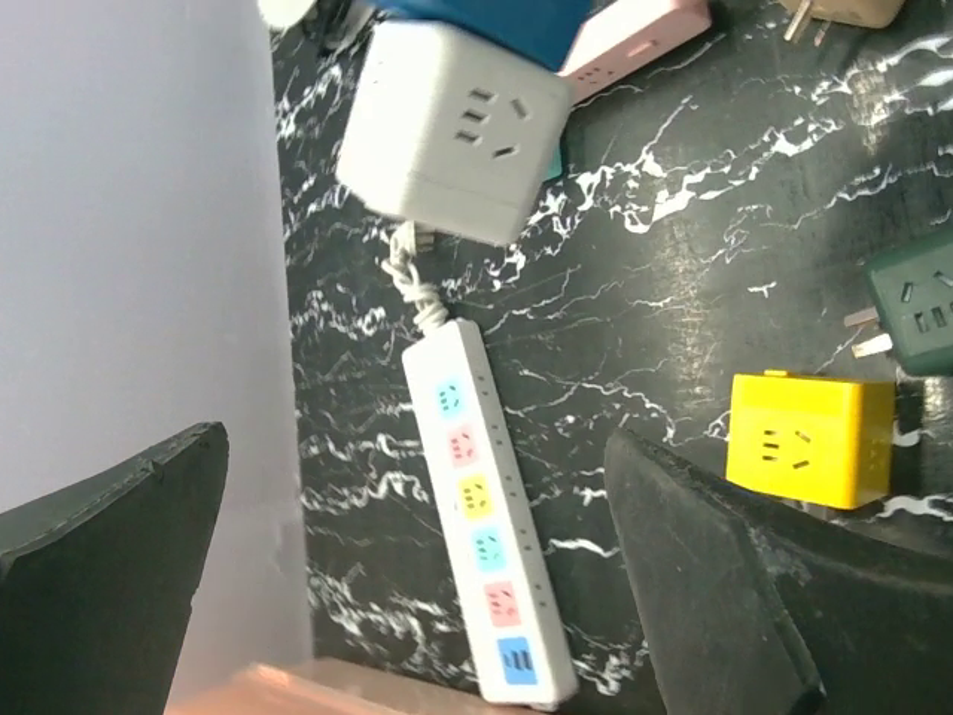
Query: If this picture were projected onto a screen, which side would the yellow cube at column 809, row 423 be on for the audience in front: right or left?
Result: Right
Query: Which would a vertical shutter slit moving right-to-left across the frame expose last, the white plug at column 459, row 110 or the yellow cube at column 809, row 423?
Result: The white plug
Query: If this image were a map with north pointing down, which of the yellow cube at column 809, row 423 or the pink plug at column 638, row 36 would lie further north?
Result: The yellow cube
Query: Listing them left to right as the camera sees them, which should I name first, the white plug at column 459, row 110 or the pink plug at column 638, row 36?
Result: The white plug
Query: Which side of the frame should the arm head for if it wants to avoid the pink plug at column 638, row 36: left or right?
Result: Left
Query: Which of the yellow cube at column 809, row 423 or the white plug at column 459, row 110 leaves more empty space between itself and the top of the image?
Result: The yellow cube
